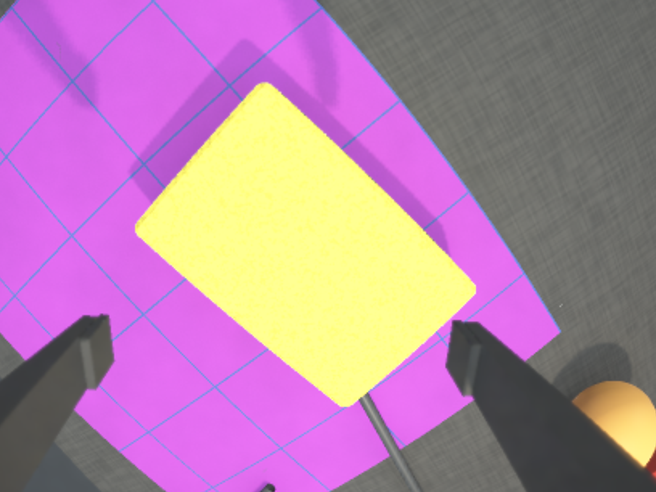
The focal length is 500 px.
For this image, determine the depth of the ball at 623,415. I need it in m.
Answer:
0.21 meters
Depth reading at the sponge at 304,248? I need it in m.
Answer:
0.18 meters
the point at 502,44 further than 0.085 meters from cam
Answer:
Yes
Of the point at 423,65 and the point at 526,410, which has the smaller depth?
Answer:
The point at 526,410
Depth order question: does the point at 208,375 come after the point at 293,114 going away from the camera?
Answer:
Yes
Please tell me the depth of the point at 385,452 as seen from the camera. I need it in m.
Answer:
0.25 meters
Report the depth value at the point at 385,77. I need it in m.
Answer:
0.20 meters
